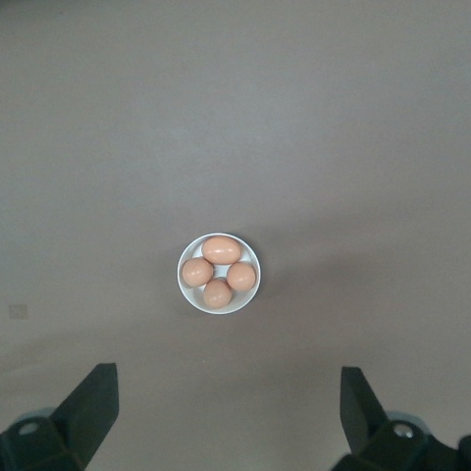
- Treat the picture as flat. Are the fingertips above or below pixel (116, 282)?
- Below
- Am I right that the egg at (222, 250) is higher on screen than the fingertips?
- Yes
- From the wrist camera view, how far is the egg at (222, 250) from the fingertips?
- 384 millimeters
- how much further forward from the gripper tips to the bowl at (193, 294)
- 394 millimeters
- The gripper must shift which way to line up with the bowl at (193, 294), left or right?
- Left
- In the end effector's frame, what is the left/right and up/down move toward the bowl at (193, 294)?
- Left: 81 millimeters, down: 72 millimeters
